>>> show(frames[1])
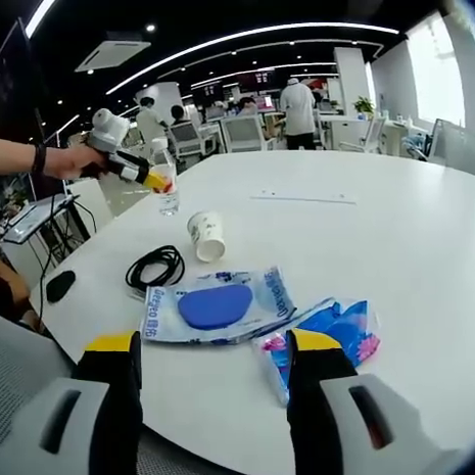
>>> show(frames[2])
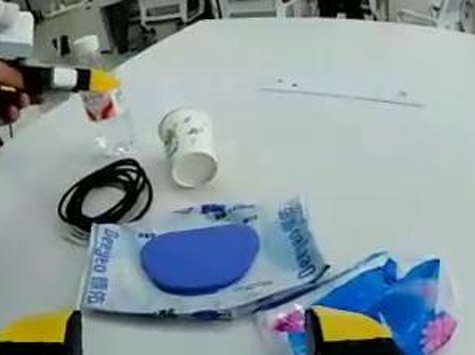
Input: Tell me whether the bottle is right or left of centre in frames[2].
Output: Left.
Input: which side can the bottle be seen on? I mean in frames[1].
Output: Left.
